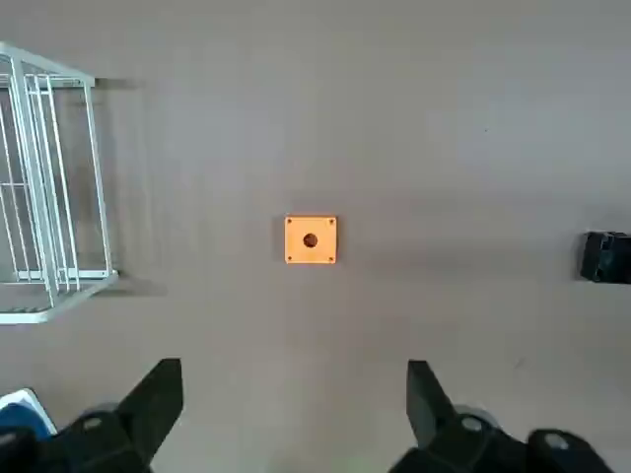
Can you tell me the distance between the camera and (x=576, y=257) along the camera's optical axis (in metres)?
0.62

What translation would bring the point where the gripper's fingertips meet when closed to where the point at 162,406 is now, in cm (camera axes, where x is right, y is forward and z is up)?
(-4.2, -3.3, -0.3)

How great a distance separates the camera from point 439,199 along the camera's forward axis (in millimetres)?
601

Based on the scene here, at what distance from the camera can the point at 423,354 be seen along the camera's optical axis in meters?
0.65

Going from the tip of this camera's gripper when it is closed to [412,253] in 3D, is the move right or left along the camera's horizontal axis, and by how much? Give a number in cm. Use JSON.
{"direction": "right", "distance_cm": 16.2}

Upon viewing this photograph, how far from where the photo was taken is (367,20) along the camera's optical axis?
550 mm

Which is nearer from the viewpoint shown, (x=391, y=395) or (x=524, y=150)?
(x=524, y=150)

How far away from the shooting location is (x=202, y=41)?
55.6cm

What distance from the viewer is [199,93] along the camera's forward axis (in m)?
0.57

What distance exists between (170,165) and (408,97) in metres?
0.38

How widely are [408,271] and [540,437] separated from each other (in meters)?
0.54

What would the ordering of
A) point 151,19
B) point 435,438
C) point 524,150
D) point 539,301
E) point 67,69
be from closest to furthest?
point 435,438
point 67,69
point 151,19
point 524,150
point 539,301

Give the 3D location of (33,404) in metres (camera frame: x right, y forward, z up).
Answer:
(-0.495, 0.660, -0.283)

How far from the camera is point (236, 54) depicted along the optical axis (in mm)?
559

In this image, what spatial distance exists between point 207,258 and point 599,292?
0.65 meters

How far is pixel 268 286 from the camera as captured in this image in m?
0.63

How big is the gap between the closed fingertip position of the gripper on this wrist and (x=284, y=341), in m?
0.51

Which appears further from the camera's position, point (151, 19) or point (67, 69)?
point (151, 19)

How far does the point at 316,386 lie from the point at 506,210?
0.43 meters

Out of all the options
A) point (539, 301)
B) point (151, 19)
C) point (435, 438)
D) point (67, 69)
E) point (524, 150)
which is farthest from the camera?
point (539, 301)

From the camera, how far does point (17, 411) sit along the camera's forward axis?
657 mm

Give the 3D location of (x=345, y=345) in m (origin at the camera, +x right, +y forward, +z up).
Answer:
(0.048, 0.650, -0.176)

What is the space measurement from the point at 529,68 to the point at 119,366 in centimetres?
81.6

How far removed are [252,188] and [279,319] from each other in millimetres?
221

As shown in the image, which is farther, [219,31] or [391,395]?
[391,395]

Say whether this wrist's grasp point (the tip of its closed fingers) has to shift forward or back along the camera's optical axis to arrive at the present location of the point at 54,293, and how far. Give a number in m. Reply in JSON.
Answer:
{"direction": "forward", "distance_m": 0.318}

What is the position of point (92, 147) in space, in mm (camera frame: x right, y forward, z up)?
(-345, 582, 145)
